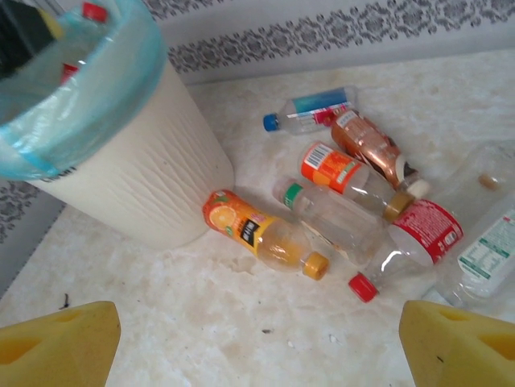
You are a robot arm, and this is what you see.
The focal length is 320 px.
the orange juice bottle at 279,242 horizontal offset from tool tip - right 1.1 inches
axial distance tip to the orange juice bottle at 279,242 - 10.6 inches
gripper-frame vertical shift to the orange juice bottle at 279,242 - down 6.1 inches
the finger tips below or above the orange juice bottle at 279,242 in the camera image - below
